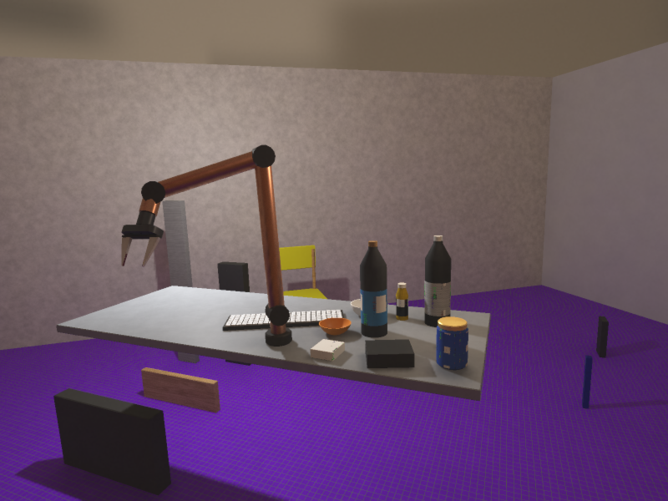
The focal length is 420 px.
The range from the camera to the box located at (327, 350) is 121cm.
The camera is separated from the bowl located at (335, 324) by 146cm.
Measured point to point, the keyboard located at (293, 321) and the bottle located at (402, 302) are 40cm apart.
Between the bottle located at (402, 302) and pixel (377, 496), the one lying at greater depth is pixel (377, 496).
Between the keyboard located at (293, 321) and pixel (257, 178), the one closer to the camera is pixel (257, 178).
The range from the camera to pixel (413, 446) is 223cm.
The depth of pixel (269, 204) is 125cm.
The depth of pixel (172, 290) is 205cm.
